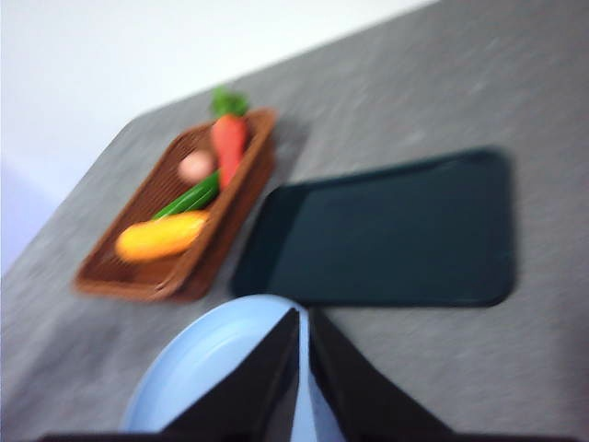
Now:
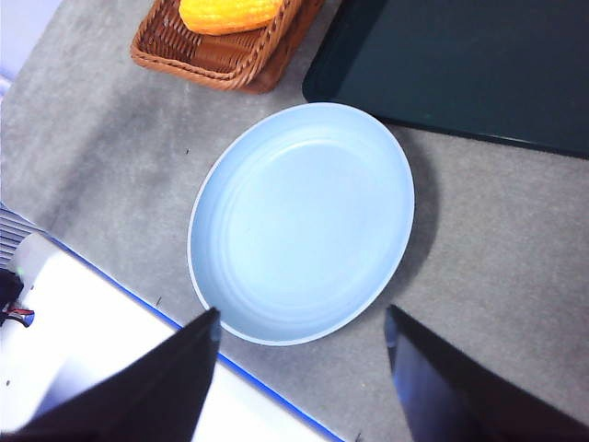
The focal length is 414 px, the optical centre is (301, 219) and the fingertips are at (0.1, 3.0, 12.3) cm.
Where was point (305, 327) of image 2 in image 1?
out of view
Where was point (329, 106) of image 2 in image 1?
[248, 300]
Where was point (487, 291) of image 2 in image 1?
out of view
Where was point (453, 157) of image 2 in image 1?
[364, 326]
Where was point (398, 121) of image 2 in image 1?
[319, 301]
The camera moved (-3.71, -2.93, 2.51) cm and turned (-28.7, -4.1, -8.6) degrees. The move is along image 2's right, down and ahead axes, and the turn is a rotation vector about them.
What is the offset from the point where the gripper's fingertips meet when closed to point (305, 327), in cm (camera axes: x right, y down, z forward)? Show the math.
Match in image 1: out of view, so can't triangulate
Depth ≈ 29.4 cm
Right of the camera = (x - centre x) * depth / focal length = (305 - 301) * 29.4 / 414 = 0.3 cm
Down from the camera = (y - centre y) * depth / focal length = (327 - 219) * 29.4 / 414 = 7.7 cm
From the fingertips = (right, down, depth) - fingertips = (0.3, 7.7, 29.4) - (0.1, 3.0, 12.3) = (0.2, 4.7, 17.1) cm
Would closing now pinch that exact spot? no
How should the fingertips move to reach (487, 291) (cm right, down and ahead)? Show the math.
Match in image 1: out of view, so can't triangulate
Depth ≈ 26.2 cm
Right of the camera = (x - centre x) * depth / focal length = (487 - 301) * 26.2 / 414 = 11.8 cm
Down from the camera = (y - centre y) * depth / focal length = (291 - 219) * 26.2 / 414 = 4.6 cm
From the fingertips = (right, down, depth) - fingertips = (11.8, 4.6, 26.2) - (0.1, 3.0, 12.3) = (11.7, 1.6, 13.9) cm
Would closing now pinch that exact spot? no
